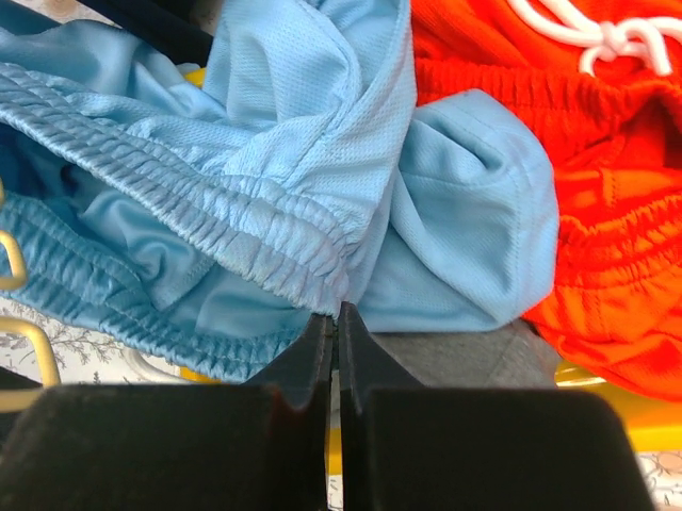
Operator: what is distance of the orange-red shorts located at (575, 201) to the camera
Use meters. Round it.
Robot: 0.18
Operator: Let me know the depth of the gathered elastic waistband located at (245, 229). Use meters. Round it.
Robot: 0.14
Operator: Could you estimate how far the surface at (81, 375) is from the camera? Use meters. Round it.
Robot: 0.35
